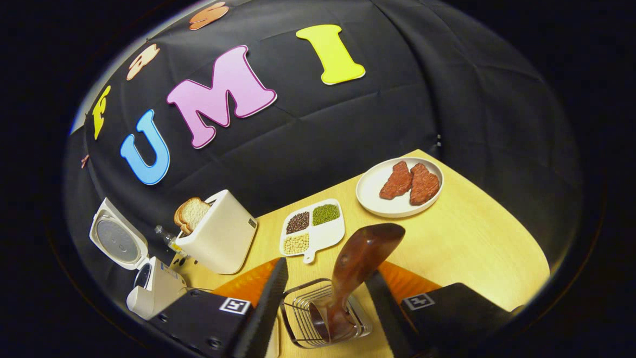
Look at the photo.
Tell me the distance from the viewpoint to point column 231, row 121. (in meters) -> 0.476 meters
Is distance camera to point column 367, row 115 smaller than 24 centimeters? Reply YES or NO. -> NO
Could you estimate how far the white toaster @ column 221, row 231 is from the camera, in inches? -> 13.5 inches
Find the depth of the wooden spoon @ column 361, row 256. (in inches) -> 3.0 inches
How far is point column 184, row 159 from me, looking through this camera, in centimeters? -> 49.2 centimeters
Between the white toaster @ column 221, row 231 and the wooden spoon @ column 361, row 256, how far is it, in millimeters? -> 378 millimeters
